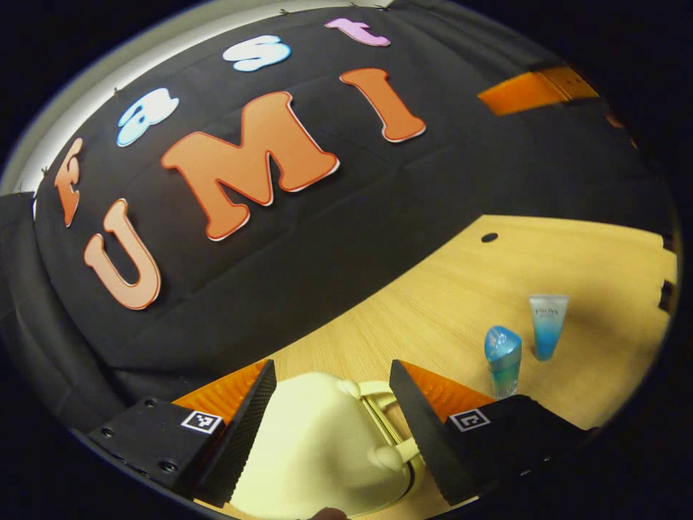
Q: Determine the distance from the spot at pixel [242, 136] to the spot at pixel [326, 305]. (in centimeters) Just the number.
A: 59.8
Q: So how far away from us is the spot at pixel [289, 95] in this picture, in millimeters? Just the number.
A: 471
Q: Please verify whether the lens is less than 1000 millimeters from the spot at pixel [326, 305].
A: Yes.
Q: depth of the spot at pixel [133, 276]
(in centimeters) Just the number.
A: 47.2
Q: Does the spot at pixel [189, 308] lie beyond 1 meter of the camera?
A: No.
